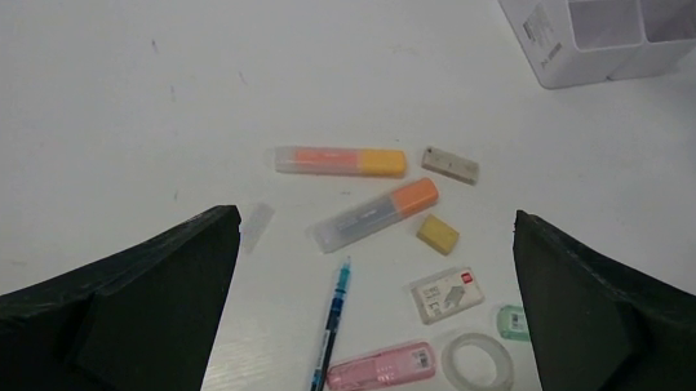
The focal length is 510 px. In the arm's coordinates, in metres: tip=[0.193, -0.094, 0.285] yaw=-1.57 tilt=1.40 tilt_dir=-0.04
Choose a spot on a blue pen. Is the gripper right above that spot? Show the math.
Blue pen: at (328, 336)
Where the gripper would land: (296, 357)
Error right in the image ≈ 0.023 m
Error up in the image ≈ 0.016 m
Image right, in the arm's axes = (cos(yaw), sin(yaw)) = (cos(-1.57), sin(-1.57)) = (0.001, -1.000)
Image up, in the arm's axes = (-sin(yaw), cos(yaw)) = (1.000, 0.001)
Move = error right × image right + error up × image up = 0.023 × (0.001, -1.000) + 0.016 × (1.000, 0.001) = (0.016, -0.023) m
Goal = tip + move = (0.193, -0.094) + (0.016, -0.023) = (0.209, -0.117) m
Distance to move = √(0.016² + (-0.023)²) = 0.028 m
Lined up (within 0.02 m)? 0.028 ≥ 0.02, so no
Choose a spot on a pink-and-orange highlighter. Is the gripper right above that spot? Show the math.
Pink-and-orange highlighter: at (338, 161)
Where the gripper would land: (296, 357)
Error right in the image ≈ 0.019 m
Error up in the image ≈ 0.165 m
Image right, in the arm's axes = (cos(yaw), sin(yaw)) = (cos(-1.57), sin(-1.57)) = (0.001, -1.000)
Image up, in the arm's axes = (-sin(yaw), cos(yaw)) = (1.000, 0.001)
Move = error right × image right + error up × image up = 0.019 × (0.001, -1.000) + 0.165 × (1.000, 0.001) = (0.165, -0.019) m
Goal = tip + move = (0.193, -0.094) + (0.165, -0.019) = (0.358, -0.113) m
Distance to move = √(0.165² + (-0.019)²) = 0.166 m
Lined up (within 0.02 m)? 0.166 ≥ 0.02, so no
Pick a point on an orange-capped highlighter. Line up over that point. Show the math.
Orange-capped highlighter: at (373, 214)
Where the gripper would land: (296, 357)
Error right in the image ≈ 0.053 m
Error up in the image ≈ 0.118 m
Image right, in the arm's axes = (cos(yaw), sin(yaw)) = (cos(-1.57), sin(-1.57)) = (0.001, -1.000)
Image up, in the arm's axes = (-sin(yaw), cos(yaw)) = (1.000, 0.001)
Move = error right × image right + error up × image up = 0.053 × (0.001, -1.000) + 0.118 × (1.000, 0.001) = (0.118, -0.053) m
Goal = tip + move = (0.193, -0.094) + (0.118, -0.053) = (0.311, -0.147) m
Distance to move = √(0.118² + (-0.053)²) = 0.129 m
Lined up before moving (within 0.02 m)? 0.129 ≥ 0.02, so no
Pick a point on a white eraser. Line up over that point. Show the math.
White eraser: at (447, 292)
Where the gripper would land: (296, 357)
Error right in the image ≈ 0.118 m
Error up in the image ≈ 0.055 m
Image right, in the arm's axes = (cos(yaw), sin(yaw)) = (cos(-1.57), sin(-1.57)) = (0.001, -1.000)
Image up, in the arm's axes = (-sin(yaw), cos(yaw)) = (1.000, 0.001)
Move = error right × image right + error up × image up = 0.118 × (0.001, -1.000) + 0.055 × (1.000, 0.001) = (0.055, -0.118) m
Goal = tip + move = (0.193, -0.094) + (0.055, -0.118) = (0.248, -0.212) m
Distance to move = √(0.055² + (-0.118)²) = 0.130 m
Lined up before moving (within 0.02 m)? 0.130 ≥ 0.02, so no
